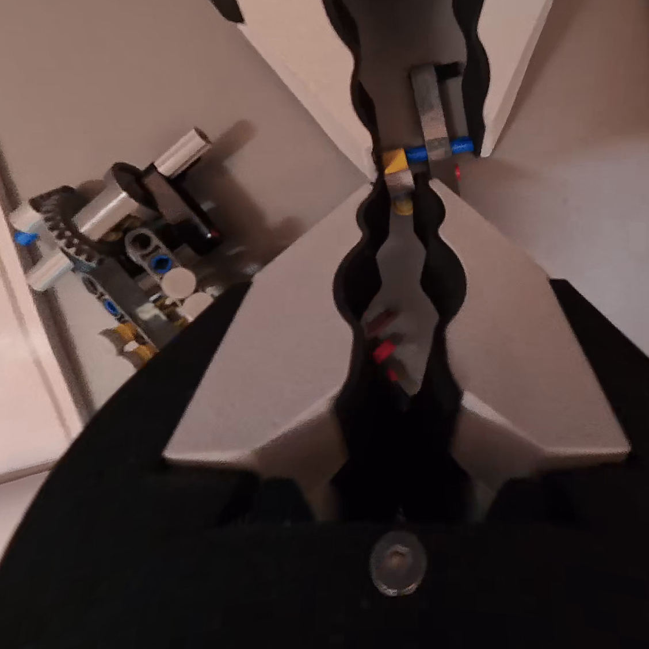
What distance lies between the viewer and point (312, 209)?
6.13 inches

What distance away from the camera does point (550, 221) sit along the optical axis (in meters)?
0.14

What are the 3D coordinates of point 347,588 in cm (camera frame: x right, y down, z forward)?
(0.3, 2.6, 5.4)

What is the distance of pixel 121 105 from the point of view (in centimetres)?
15.5

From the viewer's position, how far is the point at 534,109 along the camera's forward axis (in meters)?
0.13

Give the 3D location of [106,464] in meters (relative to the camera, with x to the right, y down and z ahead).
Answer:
(-0.028, 0.017, 0.074)

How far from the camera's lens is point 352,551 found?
5.6 centimetres

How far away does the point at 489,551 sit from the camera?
0.05m

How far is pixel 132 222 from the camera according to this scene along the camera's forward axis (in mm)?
150

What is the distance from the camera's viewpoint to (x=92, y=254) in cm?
14.5

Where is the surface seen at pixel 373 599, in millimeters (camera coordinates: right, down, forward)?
(6, 27, 53)

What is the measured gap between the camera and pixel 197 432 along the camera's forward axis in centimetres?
7.5
